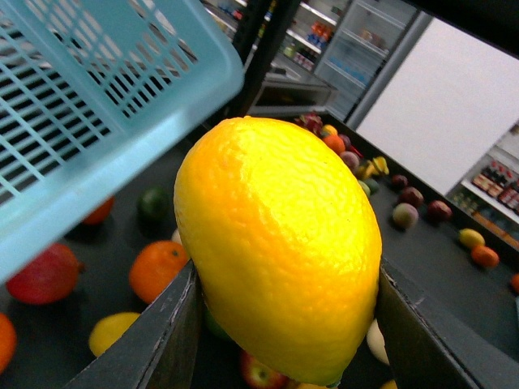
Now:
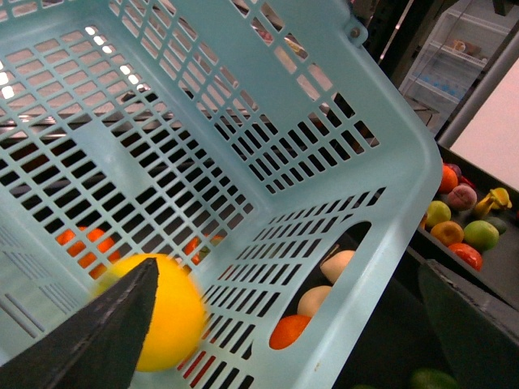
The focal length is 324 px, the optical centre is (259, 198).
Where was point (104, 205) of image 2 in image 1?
out of view
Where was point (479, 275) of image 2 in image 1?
hidden
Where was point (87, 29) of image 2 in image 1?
out of view
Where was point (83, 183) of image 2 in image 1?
out of view
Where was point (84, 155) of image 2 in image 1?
out of view
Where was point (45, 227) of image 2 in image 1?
out of view
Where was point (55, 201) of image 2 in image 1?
out of view
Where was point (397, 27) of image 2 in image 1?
out of view
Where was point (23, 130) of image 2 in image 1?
out of view
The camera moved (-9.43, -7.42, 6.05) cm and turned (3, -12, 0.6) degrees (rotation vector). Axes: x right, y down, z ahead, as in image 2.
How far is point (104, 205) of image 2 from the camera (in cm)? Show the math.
Same point in image 1: out of view, so can't triangulate
Depth ≈ 32.1 cm
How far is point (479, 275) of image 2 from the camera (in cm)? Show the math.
Same point in image 1: hidden, so can't triangulate
Depth ≈ 72.0 cm
